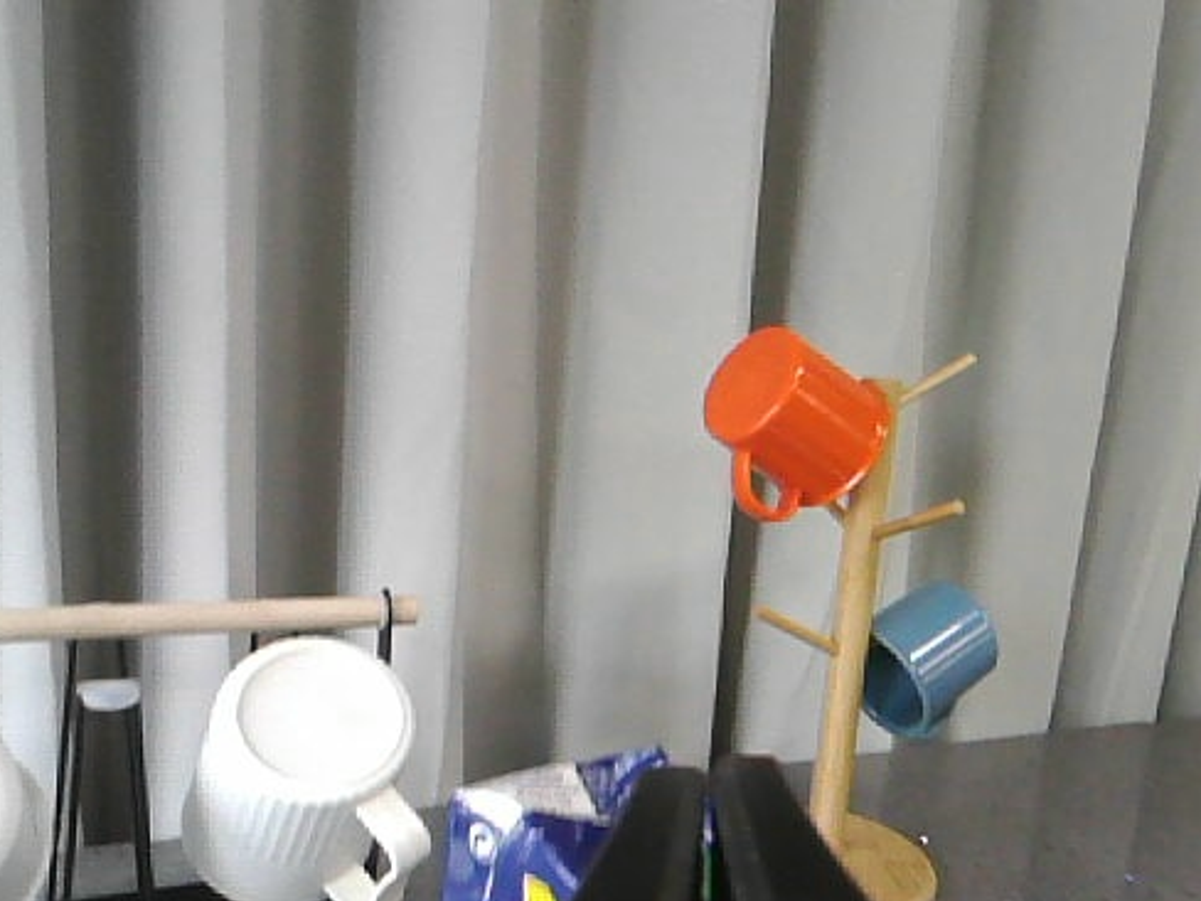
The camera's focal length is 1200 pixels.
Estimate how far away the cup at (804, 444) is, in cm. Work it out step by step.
Actual size: about 8.8 cm
Opposite edges: (709, 381), (857, 479)
Apparent size = sqrt((857 - 709)^2 + (479 - 381)^2) = 178 px
Distance = focal length * actual size / apparent size = 1200 * 8.8 / 178 = 59.3 cm
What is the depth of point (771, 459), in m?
0.580
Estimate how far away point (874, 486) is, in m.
0.635
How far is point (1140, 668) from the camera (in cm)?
98.3
